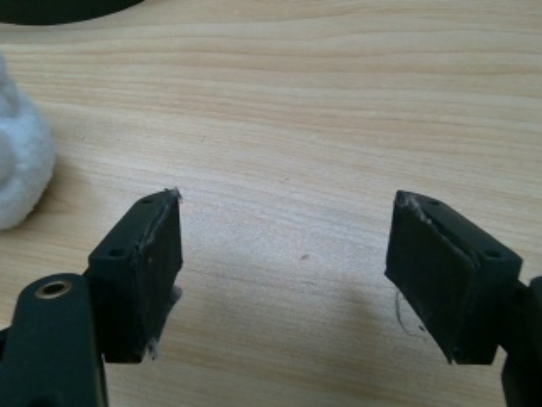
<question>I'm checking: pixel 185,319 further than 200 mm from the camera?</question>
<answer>No.</answer>
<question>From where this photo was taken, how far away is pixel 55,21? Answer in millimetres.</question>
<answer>Approximately 180 mm.</answer>
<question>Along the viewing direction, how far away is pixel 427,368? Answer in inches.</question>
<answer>Approximately 4.2 in.</answer>
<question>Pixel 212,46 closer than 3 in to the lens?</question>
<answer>No.</answer>
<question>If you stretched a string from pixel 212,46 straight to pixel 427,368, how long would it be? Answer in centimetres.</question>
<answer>Approximately 15.7 cm.</answer>
